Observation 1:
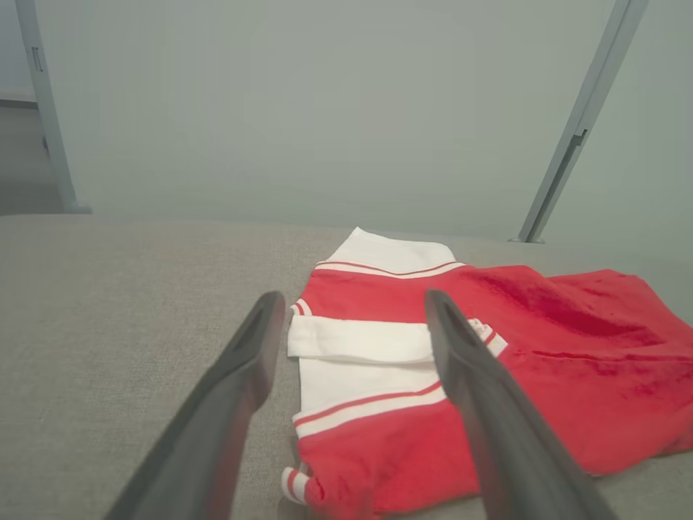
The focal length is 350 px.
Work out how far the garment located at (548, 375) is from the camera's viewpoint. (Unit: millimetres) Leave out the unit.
236

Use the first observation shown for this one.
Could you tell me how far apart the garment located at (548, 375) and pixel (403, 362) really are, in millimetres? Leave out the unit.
104

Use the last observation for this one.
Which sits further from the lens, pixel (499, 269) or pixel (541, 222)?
pixel (541, 222)

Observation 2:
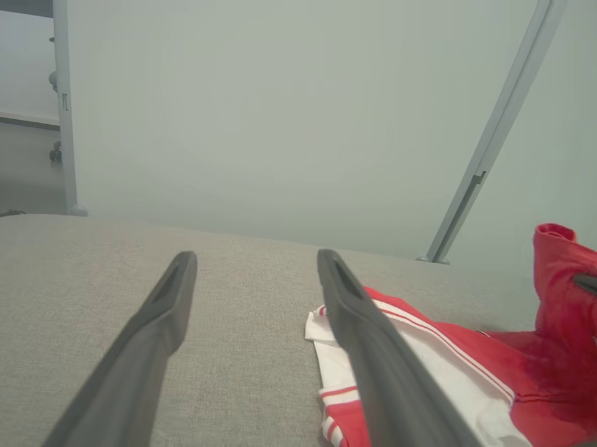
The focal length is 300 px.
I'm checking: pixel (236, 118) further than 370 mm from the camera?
Yes.

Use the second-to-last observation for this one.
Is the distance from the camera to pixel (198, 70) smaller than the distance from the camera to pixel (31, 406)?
No.

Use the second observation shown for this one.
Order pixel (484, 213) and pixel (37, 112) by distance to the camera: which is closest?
pixel (484, 213)

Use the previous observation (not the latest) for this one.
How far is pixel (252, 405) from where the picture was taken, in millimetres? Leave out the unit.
79

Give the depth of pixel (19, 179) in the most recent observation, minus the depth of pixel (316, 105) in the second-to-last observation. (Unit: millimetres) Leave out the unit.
810

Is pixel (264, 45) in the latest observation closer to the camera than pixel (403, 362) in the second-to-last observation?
No.

